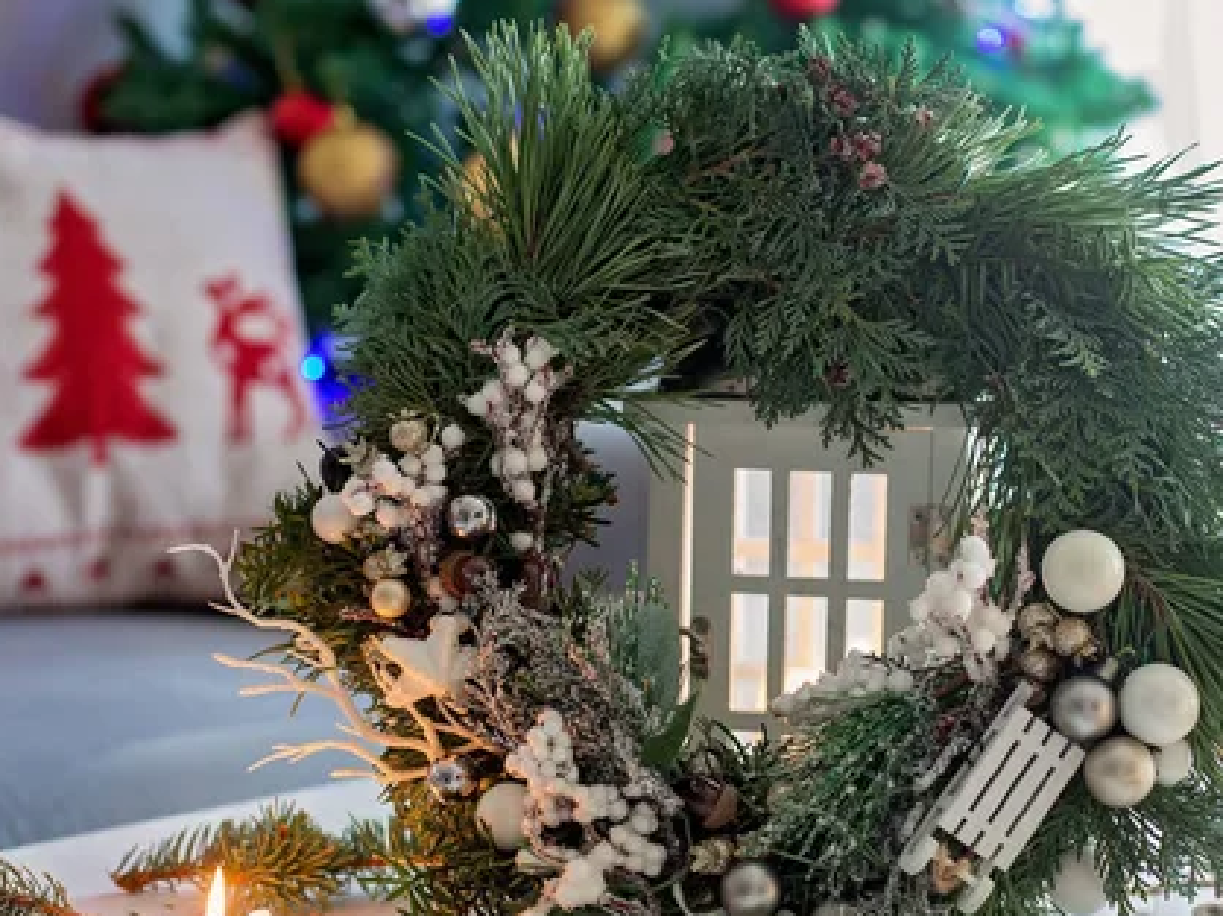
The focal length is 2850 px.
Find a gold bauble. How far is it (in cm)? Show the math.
Location: (349, 168)
Endpoints: (320, 209), (375, 130)
Apparent size = sqrt((375 - 320)**2 + (209 - 130)**2) = 96 px
Real size ~ 7.1 cm
Depth = focal length * real size / apparent size = 2850 * 7.1 / 96 = 210.8 cm
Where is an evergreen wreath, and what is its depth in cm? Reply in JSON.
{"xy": [838, 326], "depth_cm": 99.6}
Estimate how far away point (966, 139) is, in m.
0.986
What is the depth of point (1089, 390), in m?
0.977
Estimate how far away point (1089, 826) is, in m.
0.983
